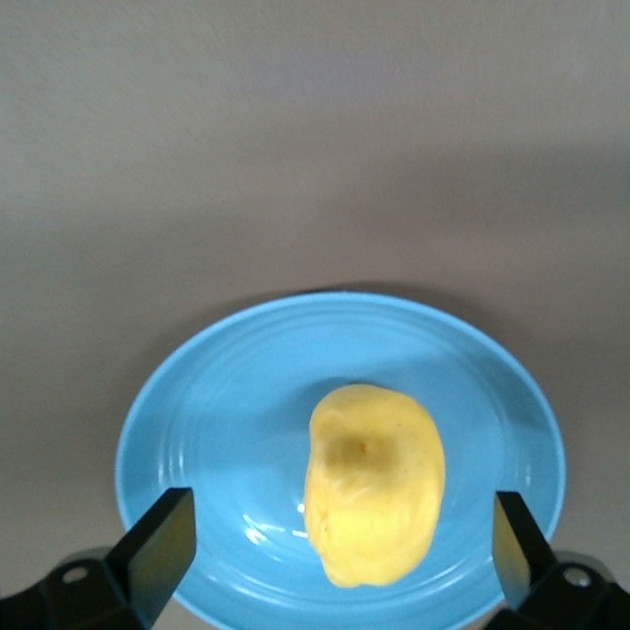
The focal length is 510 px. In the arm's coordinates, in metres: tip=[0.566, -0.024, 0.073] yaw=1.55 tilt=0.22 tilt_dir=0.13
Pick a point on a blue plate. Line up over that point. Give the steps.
Blue plate: pixel (217, 423)
Going straight down, the gripper lands at: (350, 452)
Offset right in the image ≈ -0.060 m
Offset up in the image ≈ -0.008 m (measured in the arm's xy plane; from this camera angle, the point appears above the landing spot)
Image right, in the arm's axes = (cos(yaw), sin(yaw)) = (cos(1.55), sin(1.55)) = (0.021, 1.000)
Image up, in the arm's axes = (-sin(yaw), cos(yaw)) = (-1.000, 0.021)
Move = offset right * image right + offset up * image up = -0.060 * (0.021, 1.000) + (-0.008) * (-1.000, 0.021) = (0.007, -0.060) m
Goal = tip + move = (0.566, -0.024) + (0.007, -0.060) = (0.573, -0.084) m
Distance to move = sqrt(0.007^2 + (-0.060)^2) = 0.060 m
Lined up already (within 0.02 m)? 0.060 >= 0.02, so no
